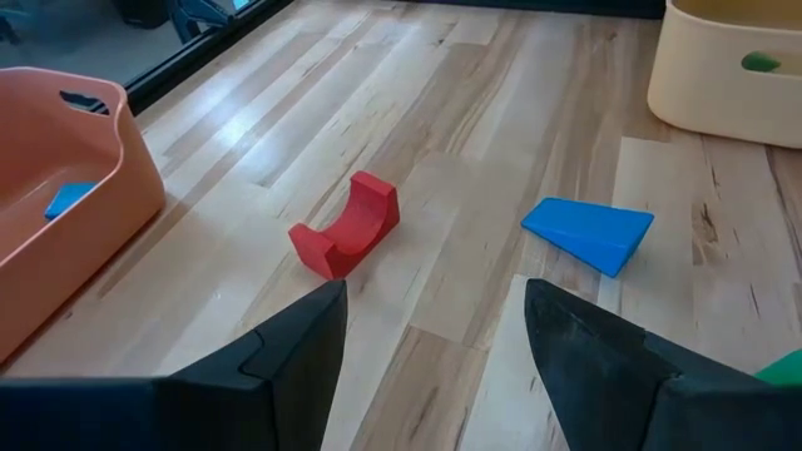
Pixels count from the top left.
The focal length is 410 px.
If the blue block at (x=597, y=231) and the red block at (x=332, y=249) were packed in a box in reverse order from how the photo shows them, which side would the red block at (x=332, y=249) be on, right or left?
right
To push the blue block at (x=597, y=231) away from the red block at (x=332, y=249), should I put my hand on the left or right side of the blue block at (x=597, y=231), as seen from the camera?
left
